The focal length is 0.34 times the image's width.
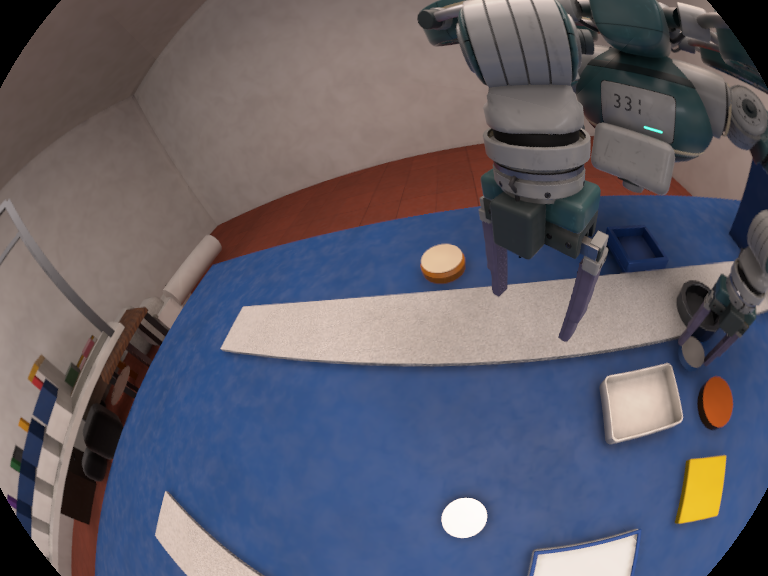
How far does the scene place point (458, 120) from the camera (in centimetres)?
302.0

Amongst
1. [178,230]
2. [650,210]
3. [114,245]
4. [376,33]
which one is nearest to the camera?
[650,210]

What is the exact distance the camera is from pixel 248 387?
52.9cm

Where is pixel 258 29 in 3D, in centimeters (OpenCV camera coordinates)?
(-184.8, -380.6, 214.5)

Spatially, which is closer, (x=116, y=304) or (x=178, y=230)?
(x=116, y=304)

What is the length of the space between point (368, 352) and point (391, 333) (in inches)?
2.21

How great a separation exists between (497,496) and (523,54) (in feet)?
1.424

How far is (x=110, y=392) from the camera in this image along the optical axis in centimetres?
250.6

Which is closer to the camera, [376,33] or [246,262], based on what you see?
[246,262]

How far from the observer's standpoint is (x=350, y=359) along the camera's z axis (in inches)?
18.76

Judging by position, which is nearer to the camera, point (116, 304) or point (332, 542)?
point (332, 542)

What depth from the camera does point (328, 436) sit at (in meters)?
0.395

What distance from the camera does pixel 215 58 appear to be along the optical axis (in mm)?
2443

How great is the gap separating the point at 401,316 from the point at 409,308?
2.3cm

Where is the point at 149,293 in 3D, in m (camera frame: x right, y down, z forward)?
(-4.712, 0.111, 3.747)

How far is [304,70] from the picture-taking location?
2.722 m

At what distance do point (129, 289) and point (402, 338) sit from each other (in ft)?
18.680

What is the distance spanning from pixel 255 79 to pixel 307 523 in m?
4.837

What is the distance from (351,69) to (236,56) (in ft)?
6.565

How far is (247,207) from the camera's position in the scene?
4.914 meters

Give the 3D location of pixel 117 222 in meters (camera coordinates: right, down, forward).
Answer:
(-5.140, -1.263, 3.022)

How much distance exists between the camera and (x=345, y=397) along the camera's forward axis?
43.9 cm

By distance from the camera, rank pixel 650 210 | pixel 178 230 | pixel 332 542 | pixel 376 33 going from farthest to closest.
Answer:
pixel 178 230 → pixel 376 33 → pixel 650 210 → pixel 332 542
